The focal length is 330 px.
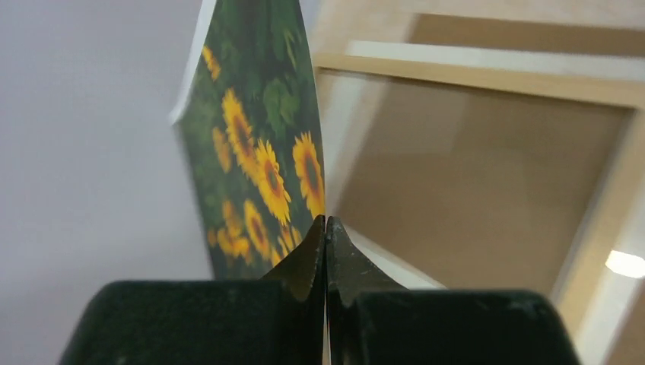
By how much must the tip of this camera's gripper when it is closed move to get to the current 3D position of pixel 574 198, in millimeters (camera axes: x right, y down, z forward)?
(238, -4, 164)

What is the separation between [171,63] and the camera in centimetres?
43.0

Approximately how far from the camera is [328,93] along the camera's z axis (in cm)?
52.9

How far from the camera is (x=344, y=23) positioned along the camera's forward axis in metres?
0.530

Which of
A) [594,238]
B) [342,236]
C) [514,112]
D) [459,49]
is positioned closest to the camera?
[342,236]

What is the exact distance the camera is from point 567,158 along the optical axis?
1.052ft

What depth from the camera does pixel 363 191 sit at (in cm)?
46.3

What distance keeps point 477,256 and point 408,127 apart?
0.180 meters

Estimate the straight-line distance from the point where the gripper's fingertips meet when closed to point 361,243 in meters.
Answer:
0.315

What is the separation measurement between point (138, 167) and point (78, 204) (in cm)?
8.0

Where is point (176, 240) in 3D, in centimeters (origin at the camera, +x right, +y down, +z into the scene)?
(-23.8, 9.1, 51.3)

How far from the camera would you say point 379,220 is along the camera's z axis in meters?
0.441

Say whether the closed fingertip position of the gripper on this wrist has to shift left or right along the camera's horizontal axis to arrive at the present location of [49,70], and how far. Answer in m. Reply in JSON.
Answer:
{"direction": "left", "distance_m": 0.295}

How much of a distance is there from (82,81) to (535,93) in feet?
1.614

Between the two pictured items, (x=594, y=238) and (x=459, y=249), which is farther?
(x=459, y=249)

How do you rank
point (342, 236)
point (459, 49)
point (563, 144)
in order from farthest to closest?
1. point (459, 49)
2. point (563, 144)
3. point (342, 236)

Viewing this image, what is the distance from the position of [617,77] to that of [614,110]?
32 mm

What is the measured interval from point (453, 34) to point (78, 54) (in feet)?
1.441

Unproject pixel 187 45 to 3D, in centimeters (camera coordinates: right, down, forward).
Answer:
(-18.9, -18.4, 43.8)

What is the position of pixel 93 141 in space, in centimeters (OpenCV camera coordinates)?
(-28.3, -4.9, 39.2)

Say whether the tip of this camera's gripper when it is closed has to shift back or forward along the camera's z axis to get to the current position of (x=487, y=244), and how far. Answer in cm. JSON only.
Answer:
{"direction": "forward", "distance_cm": 20.5}

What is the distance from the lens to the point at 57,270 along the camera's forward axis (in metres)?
0.406

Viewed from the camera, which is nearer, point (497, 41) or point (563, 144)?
point (563, 144)

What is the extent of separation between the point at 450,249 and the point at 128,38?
17.86 inches

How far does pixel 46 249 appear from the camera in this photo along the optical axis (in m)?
0.390

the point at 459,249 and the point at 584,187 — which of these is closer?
the point at 584,187

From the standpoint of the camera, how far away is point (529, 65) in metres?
0.355
